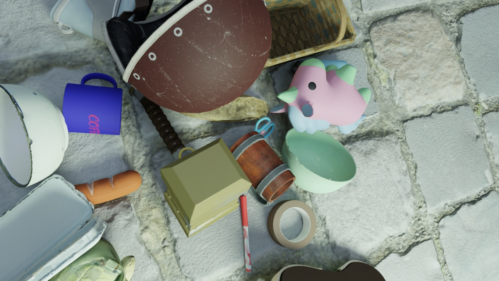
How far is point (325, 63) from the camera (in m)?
0.75
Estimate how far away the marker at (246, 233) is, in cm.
68.4
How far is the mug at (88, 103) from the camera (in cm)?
60.1
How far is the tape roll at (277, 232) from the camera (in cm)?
70.7
